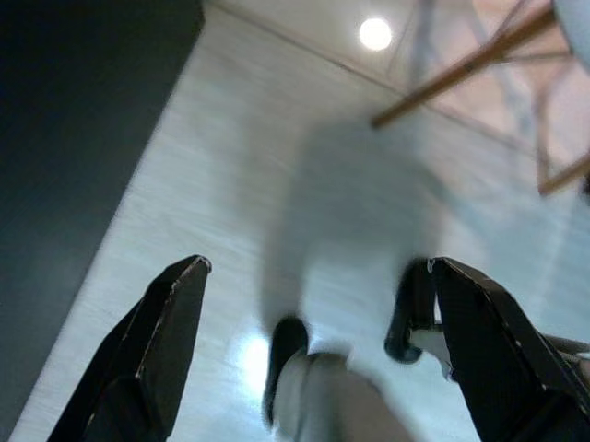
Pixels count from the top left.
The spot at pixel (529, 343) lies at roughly 74 mm from the camera.
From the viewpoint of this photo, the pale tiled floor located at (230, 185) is 621 mm away.
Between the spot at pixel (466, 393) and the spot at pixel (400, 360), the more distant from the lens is the spot at pixel (400, 360).
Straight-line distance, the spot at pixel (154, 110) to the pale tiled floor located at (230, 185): 170 mm.
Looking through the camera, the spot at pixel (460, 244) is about 655 mm away.
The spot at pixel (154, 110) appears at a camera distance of 604 mm.
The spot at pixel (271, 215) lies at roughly 625 mm from the camera.
